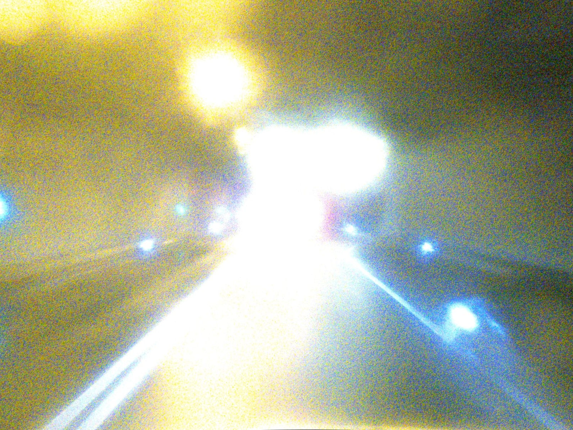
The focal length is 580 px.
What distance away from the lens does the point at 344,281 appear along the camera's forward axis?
37.9 meters

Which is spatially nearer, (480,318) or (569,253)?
(480,318)

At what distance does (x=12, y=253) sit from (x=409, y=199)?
27556mm

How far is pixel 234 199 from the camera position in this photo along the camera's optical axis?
124ft

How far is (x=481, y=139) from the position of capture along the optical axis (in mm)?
19683

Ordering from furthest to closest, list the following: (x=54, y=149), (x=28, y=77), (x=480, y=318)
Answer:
(x=54, y=149), (x=28, y=77), (x=480, y=318)

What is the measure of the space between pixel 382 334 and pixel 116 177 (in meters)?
18.1

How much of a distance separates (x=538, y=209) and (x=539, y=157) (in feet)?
4.77

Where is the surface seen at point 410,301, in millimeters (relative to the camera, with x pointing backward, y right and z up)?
(-10039, 2177, -1432)

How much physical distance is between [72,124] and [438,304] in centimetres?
1291

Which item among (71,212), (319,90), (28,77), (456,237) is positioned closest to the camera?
(28,77)

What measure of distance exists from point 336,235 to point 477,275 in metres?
23.7

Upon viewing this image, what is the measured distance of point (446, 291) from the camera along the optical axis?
37.7ft

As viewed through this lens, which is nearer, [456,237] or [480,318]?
[480,318]

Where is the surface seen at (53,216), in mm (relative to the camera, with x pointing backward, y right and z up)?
(-16946, -6702, -40)

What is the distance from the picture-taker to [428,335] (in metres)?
7.77

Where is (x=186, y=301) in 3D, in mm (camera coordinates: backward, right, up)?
(-9478, -1627, -1346)

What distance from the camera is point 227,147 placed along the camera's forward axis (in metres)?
37.7

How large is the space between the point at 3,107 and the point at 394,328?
10.5m

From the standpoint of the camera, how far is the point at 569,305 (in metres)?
8.55

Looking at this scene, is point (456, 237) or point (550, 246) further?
point (456, 237)

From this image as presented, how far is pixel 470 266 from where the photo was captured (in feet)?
54.1

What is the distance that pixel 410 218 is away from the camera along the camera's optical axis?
37.5 metres
